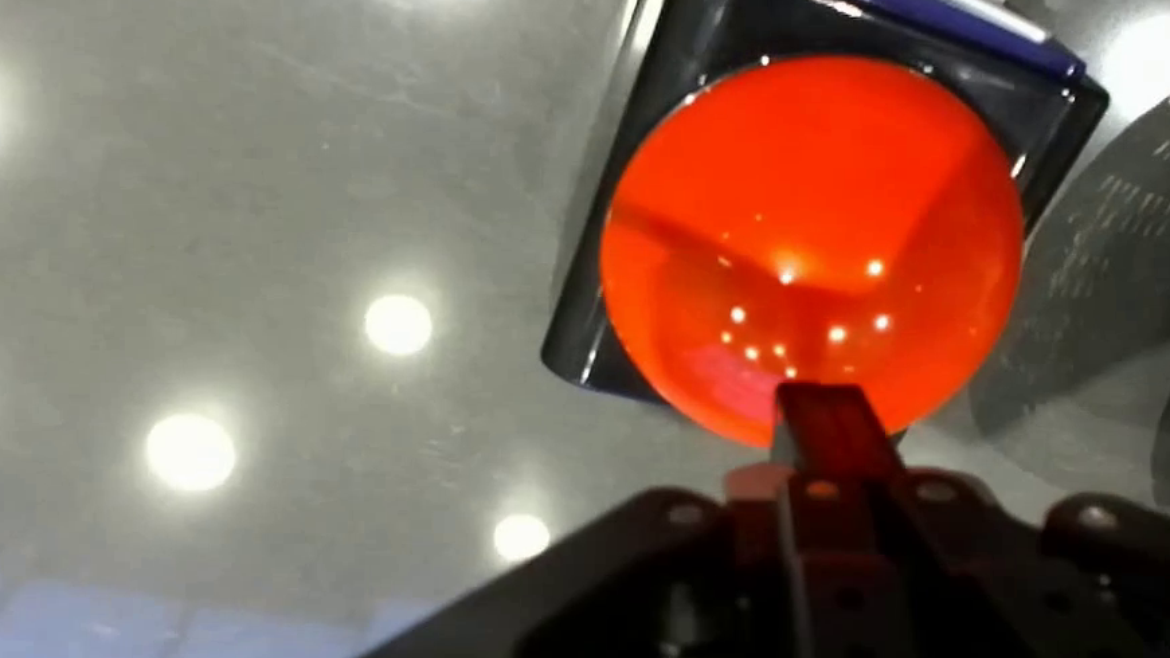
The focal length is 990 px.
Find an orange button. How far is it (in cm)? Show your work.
Position in the image: (813, 238)
Edge pixels: (602, 273), (1021, 222)
Size in pixels = sqrt((1021 - 602)**2 + (273 - 222)**2) = 422 px
Physical size ~ 8.3 cm
Depth = focal length * physical size / size in pixels = 990 * 8.3 / 422 = 19.5 cm
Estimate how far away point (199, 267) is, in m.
0.309
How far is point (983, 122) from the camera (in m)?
0.196
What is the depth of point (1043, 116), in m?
0.204
